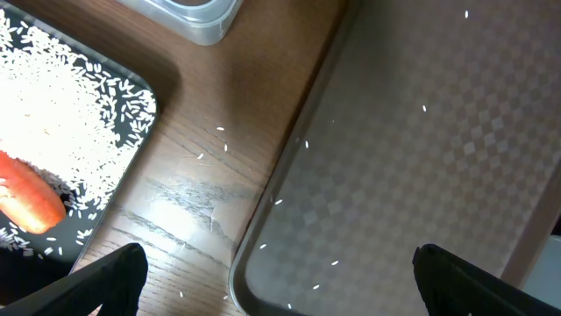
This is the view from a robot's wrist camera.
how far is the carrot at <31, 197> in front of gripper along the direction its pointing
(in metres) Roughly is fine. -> 0.10
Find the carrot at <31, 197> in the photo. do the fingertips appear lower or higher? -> lower
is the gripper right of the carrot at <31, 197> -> yes
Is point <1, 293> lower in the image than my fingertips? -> yes
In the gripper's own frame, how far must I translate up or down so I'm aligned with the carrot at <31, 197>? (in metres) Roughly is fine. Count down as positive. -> 0.04
